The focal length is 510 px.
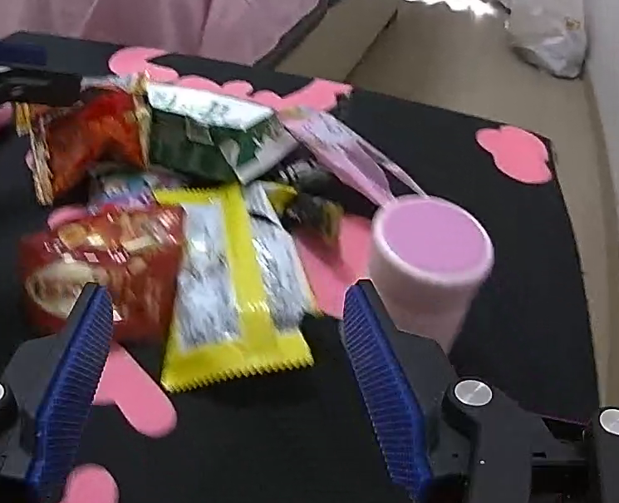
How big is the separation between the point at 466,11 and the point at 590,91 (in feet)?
2.444

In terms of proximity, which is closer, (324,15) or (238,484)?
(238,484)

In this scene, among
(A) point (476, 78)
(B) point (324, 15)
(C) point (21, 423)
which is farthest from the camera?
(A) point (476, 78)

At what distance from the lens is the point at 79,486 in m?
0.168

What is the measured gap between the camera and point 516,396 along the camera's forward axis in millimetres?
223

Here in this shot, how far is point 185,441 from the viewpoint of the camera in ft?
0.627

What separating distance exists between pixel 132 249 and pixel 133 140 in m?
0.077

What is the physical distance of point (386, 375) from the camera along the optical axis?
3.77 inches

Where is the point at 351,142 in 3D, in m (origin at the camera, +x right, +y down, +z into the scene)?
(0.025, -0.061, 0.290)

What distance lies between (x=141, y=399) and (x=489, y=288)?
0.186 metres

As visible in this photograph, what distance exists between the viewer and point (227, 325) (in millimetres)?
212

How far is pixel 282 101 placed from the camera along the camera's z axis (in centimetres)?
38.5

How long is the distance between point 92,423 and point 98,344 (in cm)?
10.4

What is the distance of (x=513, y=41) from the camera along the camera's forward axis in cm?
154.6

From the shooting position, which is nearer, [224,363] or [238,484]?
[238,484]

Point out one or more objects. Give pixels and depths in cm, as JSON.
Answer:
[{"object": "yellow wrapper", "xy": [234, 288], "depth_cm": 22.3}, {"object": "red wrapper", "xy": [102, 263], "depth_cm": 21.1}, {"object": "pink cup", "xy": [425, 263], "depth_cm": 18.7}, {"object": "white bag", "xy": [542, 6], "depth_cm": 140.6}]

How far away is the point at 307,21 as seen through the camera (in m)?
0.876

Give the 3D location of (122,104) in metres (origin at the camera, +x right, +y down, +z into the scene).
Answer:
(-0.100, -0.078, 0.256)
